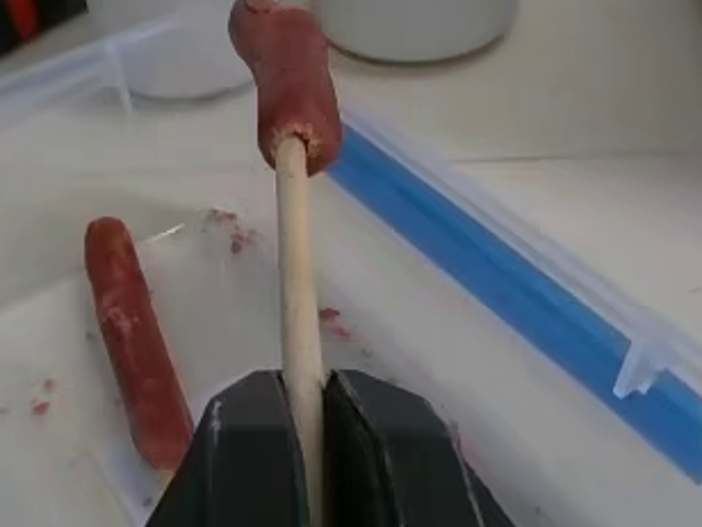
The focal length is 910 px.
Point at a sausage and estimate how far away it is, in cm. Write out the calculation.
Pixel: (160, 416)
Edge pixels: (107, 353), (163, 336)
Apparent size = sqrt((163 - 107)**2 + (353 - 336)**2) = 59 px
Actual size ~ 1.6 cm
Depth = focal length * actual size / apparent size = 910 * 1.6 / 59 = 24.7 cm
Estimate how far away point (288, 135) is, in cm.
12.7
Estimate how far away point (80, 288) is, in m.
0.281
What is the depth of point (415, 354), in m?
0.247
